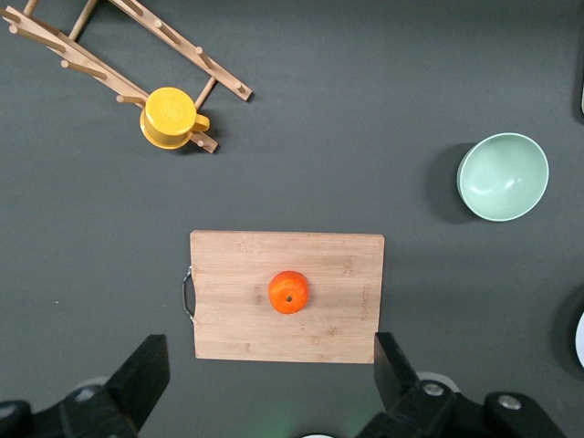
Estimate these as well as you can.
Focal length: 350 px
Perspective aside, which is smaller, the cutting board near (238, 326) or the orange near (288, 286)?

The orange

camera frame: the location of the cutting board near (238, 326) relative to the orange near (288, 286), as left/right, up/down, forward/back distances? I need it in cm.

9.1 cm left, then 8.4 cm down, then 7.3 cm forward

